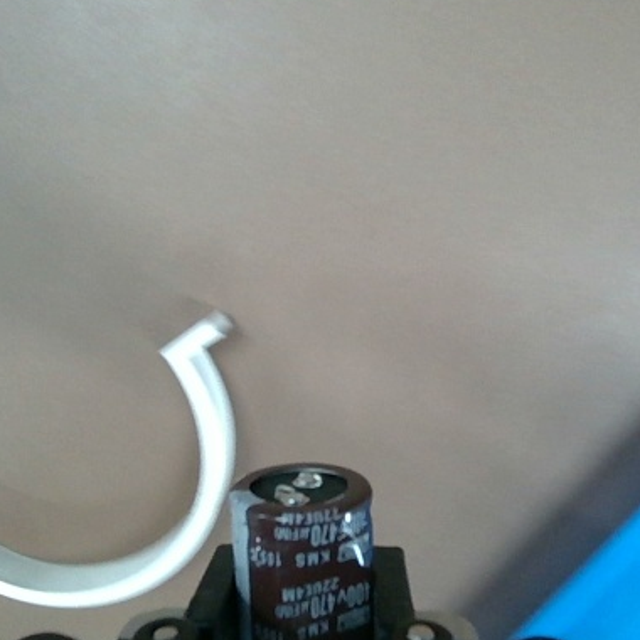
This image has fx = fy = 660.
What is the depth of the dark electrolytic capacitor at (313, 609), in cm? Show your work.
Real size ≈ 2.7 cm
Opposite edges: (240, 612), (371, 607)
Size in pixels = √((371 − 240)² + (612 − 607)²) = 131 px
Depth = focal length × real size / size in pixels = 660 × 2.7 / 131 = 13.6 cm
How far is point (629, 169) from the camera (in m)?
0.284
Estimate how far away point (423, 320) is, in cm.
30.3
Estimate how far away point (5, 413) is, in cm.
31.7
